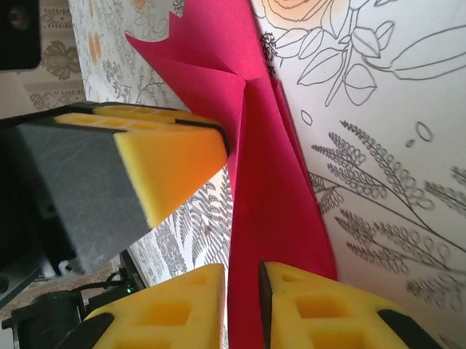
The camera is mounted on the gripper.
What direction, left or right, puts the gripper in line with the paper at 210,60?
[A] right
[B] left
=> B
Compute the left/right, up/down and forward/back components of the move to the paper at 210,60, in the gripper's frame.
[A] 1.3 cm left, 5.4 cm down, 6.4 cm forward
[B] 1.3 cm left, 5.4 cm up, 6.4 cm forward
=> B
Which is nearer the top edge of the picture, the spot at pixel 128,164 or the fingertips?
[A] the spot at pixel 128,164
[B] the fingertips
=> A
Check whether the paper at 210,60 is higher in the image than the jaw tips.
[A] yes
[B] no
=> A
